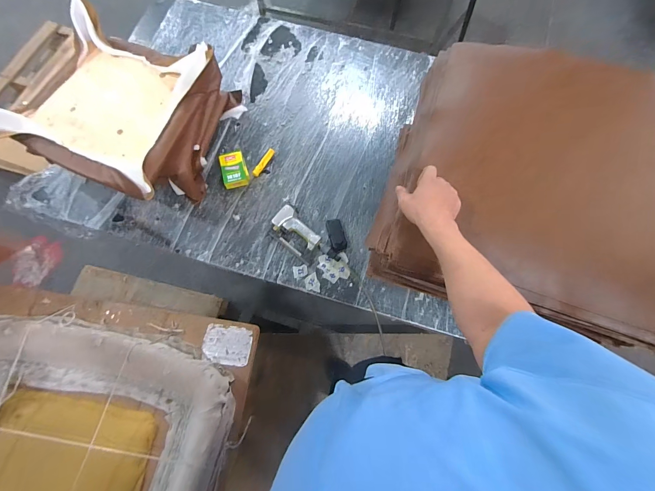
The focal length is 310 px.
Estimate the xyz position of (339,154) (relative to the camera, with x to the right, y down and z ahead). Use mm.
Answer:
(43, -330, 1141)

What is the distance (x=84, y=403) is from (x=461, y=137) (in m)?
0.951

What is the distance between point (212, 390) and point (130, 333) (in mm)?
228

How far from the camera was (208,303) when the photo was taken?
61.60 inches

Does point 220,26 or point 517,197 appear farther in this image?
point 220,26

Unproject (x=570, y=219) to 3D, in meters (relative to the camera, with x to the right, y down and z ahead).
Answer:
(0.484, -0.051, 0.624)

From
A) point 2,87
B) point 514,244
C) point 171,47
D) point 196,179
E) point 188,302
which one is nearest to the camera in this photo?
point 514,244

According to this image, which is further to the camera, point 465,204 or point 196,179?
point 196,179

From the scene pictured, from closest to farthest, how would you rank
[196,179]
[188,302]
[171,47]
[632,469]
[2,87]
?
1. [632,469]
2. [196,179]
3. [171,47]
4. [188,302]
5. [2,87]

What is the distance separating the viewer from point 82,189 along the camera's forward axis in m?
1.084

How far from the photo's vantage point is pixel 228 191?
1075mm

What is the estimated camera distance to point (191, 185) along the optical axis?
1.009 meters

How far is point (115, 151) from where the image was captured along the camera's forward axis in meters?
0.888

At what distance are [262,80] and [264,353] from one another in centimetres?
114.3

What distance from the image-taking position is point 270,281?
1000mm

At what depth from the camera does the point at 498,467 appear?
0.642ft

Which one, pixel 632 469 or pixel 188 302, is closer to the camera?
pixel 632 469

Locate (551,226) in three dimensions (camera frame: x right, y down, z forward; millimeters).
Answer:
(446, -37, 624)

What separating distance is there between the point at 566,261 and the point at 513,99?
361 millimetres

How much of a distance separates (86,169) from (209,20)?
34.55 inches

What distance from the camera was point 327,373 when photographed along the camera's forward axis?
127.8cm

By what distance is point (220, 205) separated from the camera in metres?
1.071

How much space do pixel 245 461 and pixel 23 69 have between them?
8.702 ft
